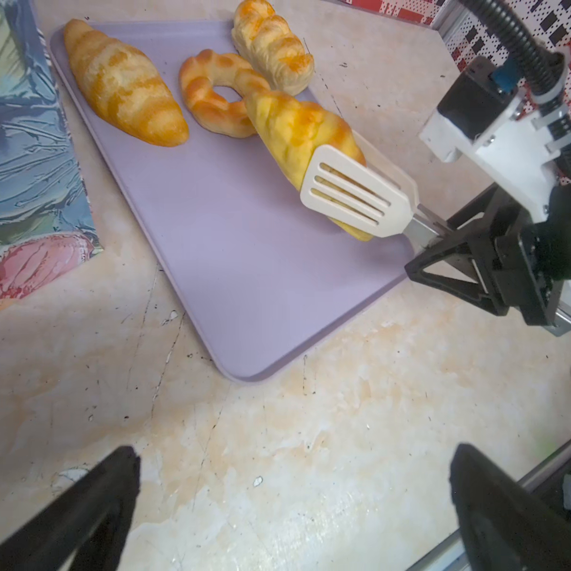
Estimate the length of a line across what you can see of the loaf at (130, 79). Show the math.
Actual span ≈ 6.7 cm
Endpoints: (89, 105), (153, 65)
Apparent span = √((153 - 89)² + (105 - 65)²) = 75 px
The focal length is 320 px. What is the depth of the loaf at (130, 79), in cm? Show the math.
Distance from the camera = focal length · actual span / apparent span = 320 · 6.7 / 75 = 28.6 cm
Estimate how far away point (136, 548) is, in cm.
21.1
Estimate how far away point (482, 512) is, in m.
0.08
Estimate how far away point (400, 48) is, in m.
0.58
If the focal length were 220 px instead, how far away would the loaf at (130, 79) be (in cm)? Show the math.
Distance from the camera = focal length · actual span / apparent span = 220 · 6.7 / 75 = 19.7 cm
